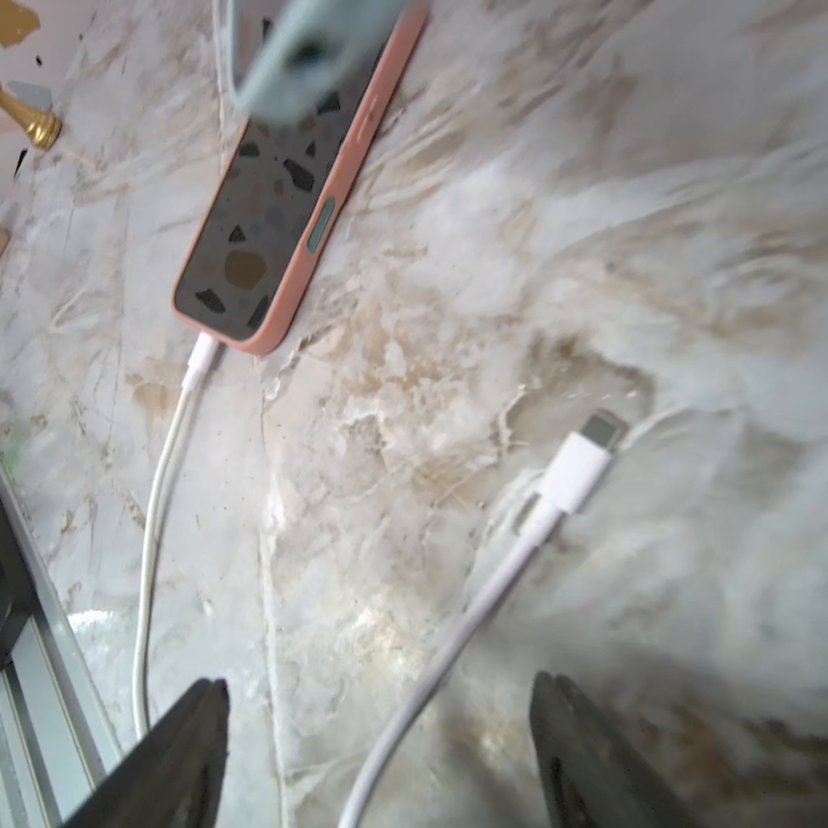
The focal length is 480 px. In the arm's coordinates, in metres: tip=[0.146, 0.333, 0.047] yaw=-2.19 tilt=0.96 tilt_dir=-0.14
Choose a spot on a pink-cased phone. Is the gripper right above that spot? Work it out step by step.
Pink-cased phone: pixel (281, 201)
Spot straight below the gripper: (457, 684)
Offset right in the picture ≈ -0.060 m
Offset up in the picture ≈ 0.158 m
Picture right, in the arm's axes = (cos(yaw), sin(yaw)) = (cos(-2.19), sin(-2.19)) = (-0.580, -0.814)
Picture up, in the arm's axes = (-sin(yaw), cos(yaw)) = (0.814, -0.580)
Move = offset right · picture right + offset up · picture up = -0.060 · (-0.580, -0.814) + 0.158 · (0.814, -0.580) = (0.163, -0.043) m
Goal = tip + move = (0.146, 0.333) + (0.163, -0.043) = (0.309, 0.290) m
Distance to move = √(0.163² + (-0.043)²) = 0.169 m
Lined up (within 0.02 m)? 0.169 ≥ 0.02, so no
